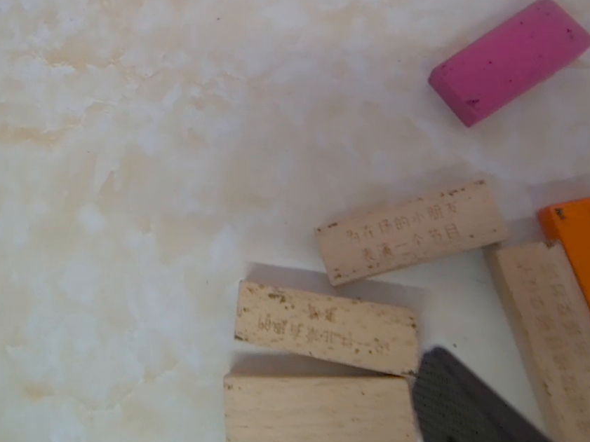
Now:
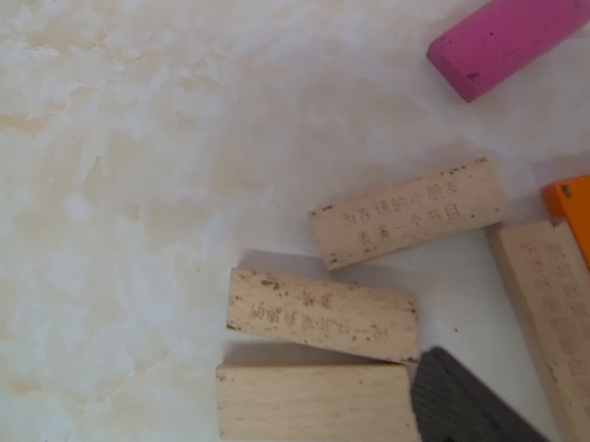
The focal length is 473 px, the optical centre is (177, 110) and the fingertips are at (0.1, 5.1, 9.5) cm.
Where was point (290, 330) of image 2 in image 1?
[295, 342]
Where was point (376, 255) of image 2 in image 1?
[378, 271]
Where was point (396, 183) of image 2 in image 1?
[398, 202]
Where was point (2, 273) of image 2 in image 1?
[17, 281]
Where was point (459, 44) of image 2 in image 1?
[459, 71]
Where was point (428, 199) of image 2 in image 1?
[429, 218]
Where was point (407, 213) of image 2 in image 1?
[409, 232]
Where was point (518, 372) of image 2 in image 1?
[514, 385]
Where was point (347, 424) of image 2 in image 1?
[349, 433]
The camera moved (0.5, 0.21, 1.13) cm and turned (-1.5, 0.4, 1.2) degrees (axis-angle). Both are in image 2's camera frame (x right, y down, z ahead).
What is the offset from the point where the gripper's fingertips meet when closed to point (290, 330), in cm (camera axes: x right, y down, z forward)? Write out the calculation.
In image 1: (295, 342)
Lens distortion: small
Corrected for the turn = (295, 342) rotated by (1.5, -0.4, -1.2) degrees = (295, 324)
Disparity in y = 324 − 330 = -6 px, too small to triangulate
Depth by eye ≈ 19.6 cm
Right of the camera ≈ 4.7 cm
Down from the camera ≈ 8.5 cm
From the fingertips = (right, down, depth) − fingertips = (4.7, 8.5, 19.6) − (0.1, 5.1, 9.5) = (4.6, 3.4, 10.1) cm
If I closed now, would that point be between the fingertips? no
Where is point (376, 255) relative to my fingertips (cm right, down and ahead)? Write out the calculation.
In image 1: (378, 271)
Lens distortion: small
Corrected for the turn = (378, 271) rotated by (1.5, -0.4, -1.2) degrees = (376, 253)
Disparity in y = 253 − 255 = -2 px, too small to triangulate
Depth by eye ≈ 19.5 cm
Right of the camera ≈ 8.2 cm
Down from the camera ≈ 5.6 cm
From the fingertips = (right, down, depth) − fingertips = (8.2, 5.6, 19.5) − (0.1, 5.1, 9.5) = (8.1, 0.5, 10.0) cm
If I closed now, would that point be between the fingertips? no
